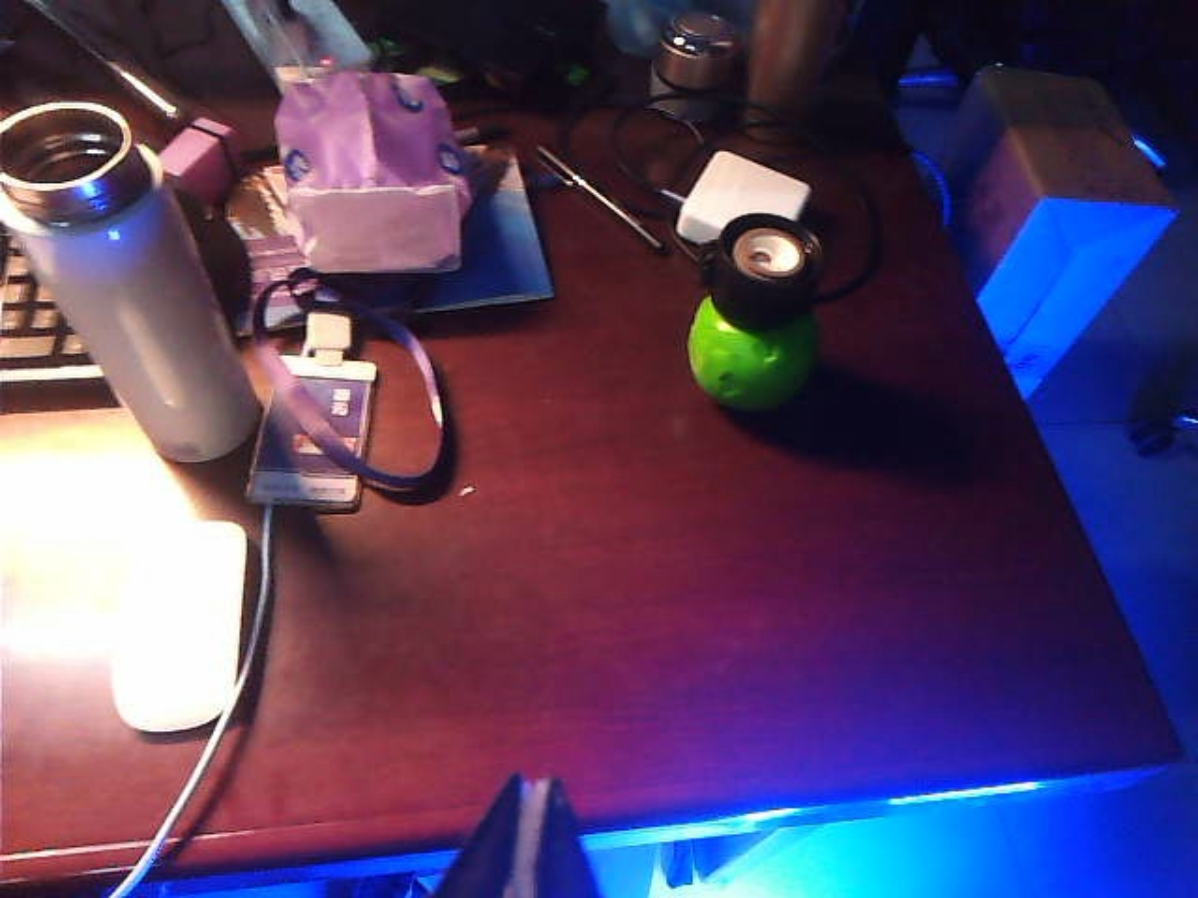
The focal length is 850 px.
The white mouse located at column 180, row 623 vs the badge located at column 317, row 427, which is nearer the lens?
The white mouse.
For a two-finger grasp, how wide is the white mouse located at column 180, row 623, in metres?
0.067 m.
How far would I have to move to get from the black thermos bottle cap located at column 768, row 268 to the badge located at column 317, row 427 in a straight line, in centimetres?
28.1 cm.
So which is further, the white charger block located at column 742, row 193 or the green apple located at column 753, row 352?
The white charger block.
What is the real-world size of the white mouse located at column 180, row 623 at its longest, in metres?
0.112 m.
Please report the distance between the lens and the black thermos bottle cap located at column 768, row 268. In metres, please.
0.478 m.
